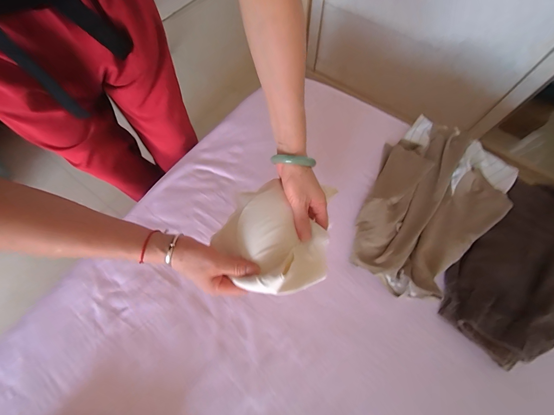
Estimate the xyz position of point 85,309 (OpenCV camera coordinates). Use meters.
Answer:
(-0.354, 0.188, 0.474)

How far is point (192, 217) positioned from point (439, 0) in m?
0.92

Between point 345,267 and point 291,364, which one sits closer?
point 291,364

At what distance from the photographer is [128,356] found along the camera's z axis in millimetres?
444

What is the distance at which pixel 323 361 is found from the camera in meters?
0.44

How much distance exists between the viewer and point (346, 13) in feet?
3.06

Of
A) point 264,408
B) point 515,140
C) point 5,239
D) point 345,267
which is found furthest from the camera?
point 515,140

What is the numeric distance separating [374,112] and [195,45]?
1034mm

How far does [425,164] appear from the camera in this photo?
1.827 feet

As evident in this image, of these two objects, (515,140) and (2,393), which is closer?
(2,393)

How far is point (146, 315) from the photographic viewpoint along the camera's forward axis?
1.540 feet

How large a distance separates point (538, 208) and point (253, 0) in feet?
2.19

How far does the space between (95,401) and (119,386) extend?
1.49 inches

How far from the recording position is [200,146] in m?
0.60

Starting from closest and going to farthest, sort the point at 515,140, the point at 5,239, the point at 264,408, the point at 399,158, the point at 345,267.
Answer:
the point at 5,239 → the point at 264,408 → the point at 345,267 → the point at 399,158 → the point at 515,140

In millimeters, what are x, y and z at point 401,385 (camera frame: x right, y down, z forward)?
(211, 301, 434)

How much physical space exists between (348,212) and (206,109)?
105.4cm

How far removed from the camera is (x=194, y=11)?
1.20m

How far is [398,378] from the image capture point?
436 millimetres

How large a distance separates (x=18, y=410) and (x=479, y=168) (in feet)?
3.20

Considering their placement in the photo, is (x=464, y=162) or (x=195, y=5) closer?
(x=464, y=162)

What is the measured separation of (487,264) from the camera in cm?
47.1

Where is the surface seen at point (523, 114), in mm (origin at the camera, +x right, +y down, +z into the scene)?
(1077, -407, 1120)
